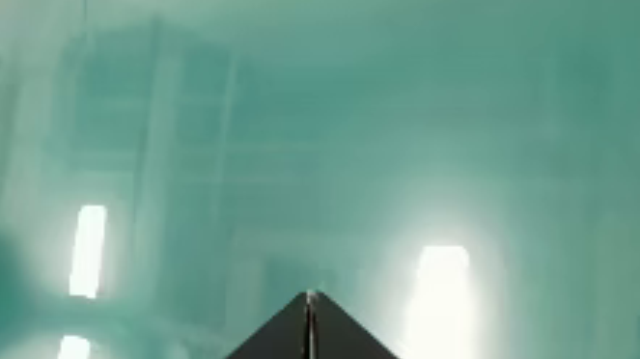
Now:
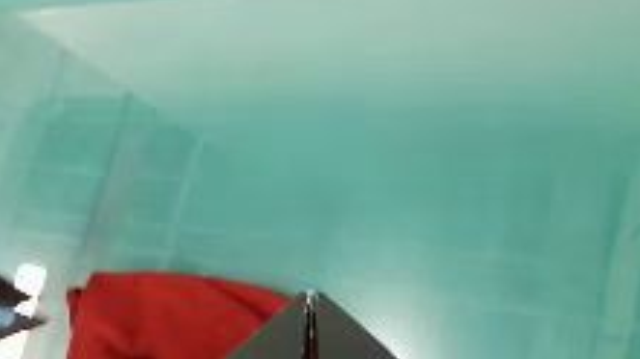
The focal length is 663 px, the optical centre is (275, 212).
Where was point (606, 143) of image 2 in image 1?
out of view
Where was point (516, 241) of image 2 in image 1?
[525, 112]
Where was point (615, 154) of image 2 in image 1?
out of view
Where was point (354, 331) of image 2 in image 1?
on the gripper
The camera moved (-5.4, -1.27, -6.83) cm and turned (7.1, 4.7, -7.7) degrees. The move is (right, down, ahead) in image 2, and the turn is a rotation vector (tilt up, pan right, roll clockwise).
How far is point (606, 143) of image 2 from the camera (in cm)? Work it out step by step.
Same point in image 1: out of view, so can't triangulate
Depth ≈ 46.0 cm
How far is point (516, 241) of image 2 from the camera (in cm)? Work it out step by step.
Same point in image 1: (525, 112)
Lens distortion: small
Without the rotation = (525, 112) rotated by (-7.1, -4.7, 7.7) degrees = (468, 226)
Parallax in x = 468 - 516 = -48 px
Pixels from centre = 468 - 275 = 193 px
Depth = (focal length · move right - pixels from centre · move ahead) / parallax = (663 · (-5.4) - 193 · (-6.83)) / (-48) = (-3580.2 - (-1318.19)) / (-48) = -2262.01 / (-48) = 47.1 cm
